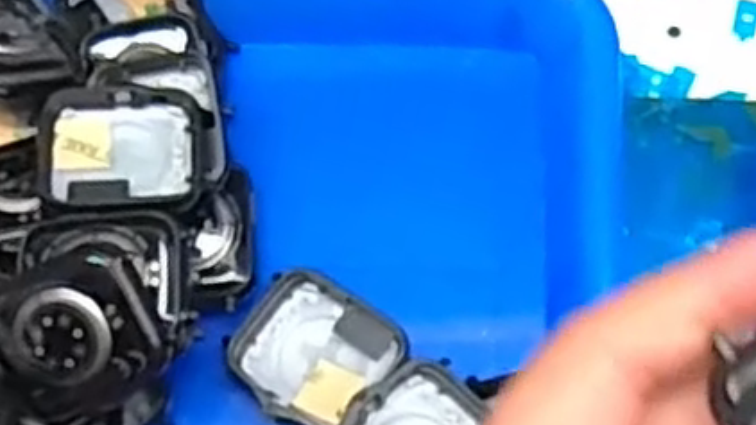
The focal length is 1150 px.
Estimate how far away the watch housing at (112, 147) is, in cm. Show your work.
Edges: (37, 147), (206, 147)
Physical size ≈ 4.7 cm
Size in pixels = 206 − 37 = 169 px
Distance = focal length × physical size ÷ size in pixels = 1150 × 4.7 ÷ 169 = 32.0 cm
